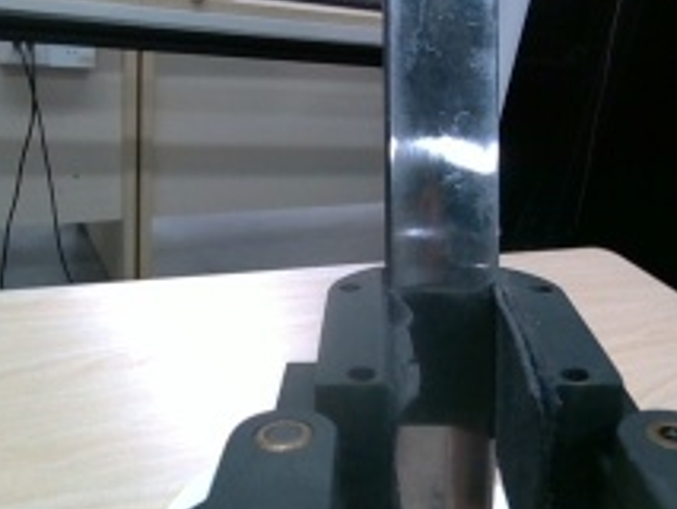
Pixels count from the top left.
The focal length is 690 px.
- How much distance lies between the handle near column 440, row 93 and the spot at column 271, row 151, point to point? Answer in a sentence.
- The real-world distance between the handle near column 440, row 93 and the spot at column 271, row 151 is approximately 163.2 cm.
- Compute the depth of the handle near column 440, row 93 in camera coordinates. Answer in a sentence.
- From the look of it, the handle near column 440, row 93 is 9.6 cm from the camera.
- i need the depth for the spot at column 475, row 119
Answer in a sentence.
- The spot at column 475, row 119 has a depth from the camera of 9.6 cm.
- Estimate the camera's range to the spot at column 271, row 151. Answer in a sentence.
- The distance between the camera and the spot at column 271, row 151 comes out to 170.3 cm.
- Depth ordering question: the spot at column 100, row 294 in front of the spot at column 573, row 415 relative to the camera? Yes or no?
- No
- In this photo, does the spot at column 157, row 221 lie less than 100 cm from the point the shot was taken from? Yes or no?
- No
